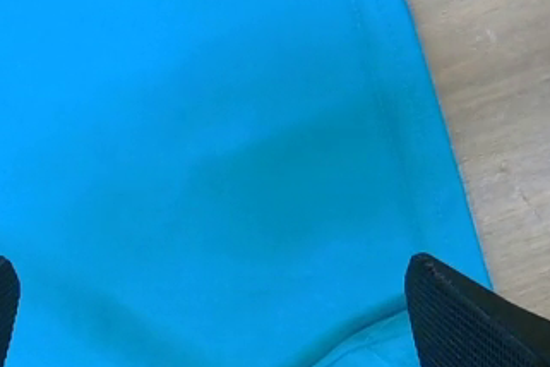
Question: Find: distance between gripper tips and the teal cloth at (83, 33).
A) 8 in B) 4 in
Answer: B) 4 in

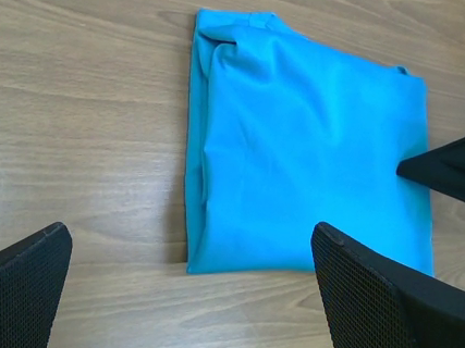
Question: Find: distance between gripper tips and the teal cloth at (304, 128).
A) 5 in B) 8 in
Answer: B) 8 in

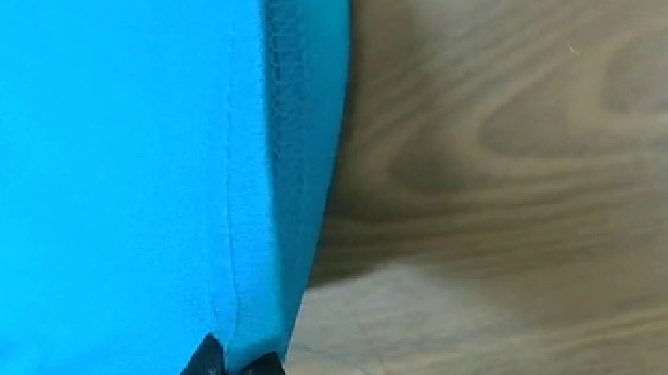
Question: Find: distance between gripper tips and the teal cloth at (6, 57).
A) 7 in B) 4 in
Answer: B) 4 in

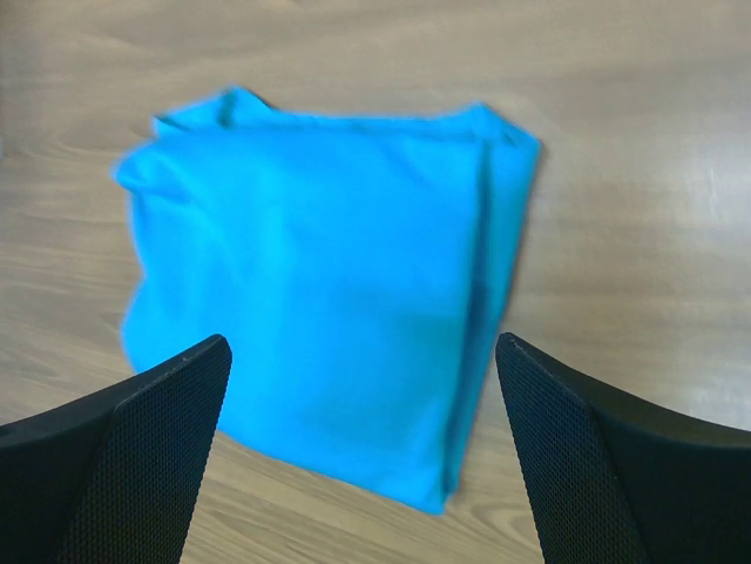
Question: Find: distance between gripper tips and the teal cloth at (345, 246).
A) 4 in B) 2 in
Answer: A) 4 in

